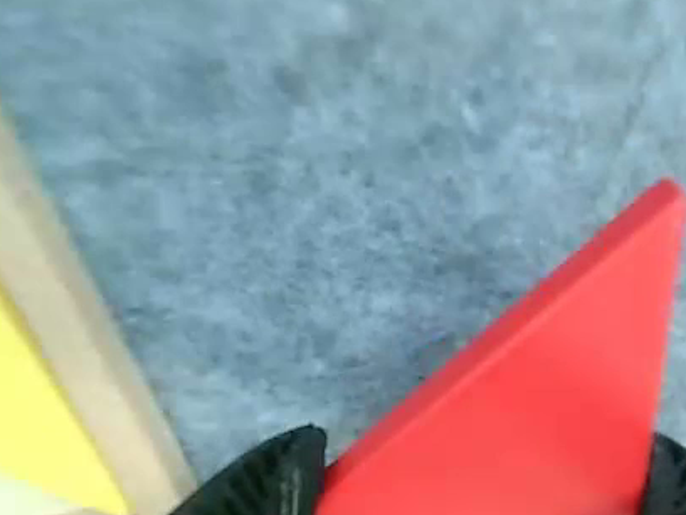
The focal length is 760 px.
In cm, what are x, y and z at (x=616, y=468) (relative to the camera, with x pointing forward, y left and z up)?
(10.8, -4.1, -3.1)

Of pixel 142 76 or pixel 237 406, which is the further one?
pixel 237 406

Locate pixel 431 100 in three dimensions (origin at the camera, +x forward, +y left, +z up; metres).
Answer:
(0.117, -0.014, 0.024)

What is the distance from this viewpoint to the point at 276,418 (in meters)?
0.142

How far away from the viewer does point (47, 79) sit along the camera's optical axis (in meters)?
0.123

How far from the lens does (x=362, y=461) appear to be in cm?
11.1

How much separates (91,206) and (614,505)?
0.317 feet

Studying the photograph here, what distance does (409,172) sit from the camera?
0.398 ft

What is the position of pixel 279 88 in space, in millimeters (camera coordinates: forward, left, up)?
(119, 9, 26)

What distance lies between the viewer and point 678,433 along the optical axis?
0.438 ft

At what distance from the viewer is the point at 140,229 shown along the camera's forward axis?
0.131 meters

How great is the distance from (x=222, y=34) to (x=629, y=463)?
88 mm

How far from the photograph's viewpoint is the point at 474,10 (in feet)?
0.364

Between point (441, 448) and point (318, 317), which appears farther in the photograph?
point (318, 317)

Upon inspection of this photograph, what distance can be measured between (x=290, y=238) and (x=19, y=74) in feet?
0.156

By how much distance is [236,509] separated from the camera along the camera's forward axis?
101 mm

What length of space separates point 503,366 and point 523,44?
0.047m

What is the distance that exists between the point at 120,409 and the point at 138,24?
0.064 meters

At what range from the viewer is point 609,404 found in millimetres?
104

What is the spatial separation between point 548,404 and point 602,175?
38 mm

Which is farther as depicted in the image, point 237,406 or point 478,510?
point 237,406
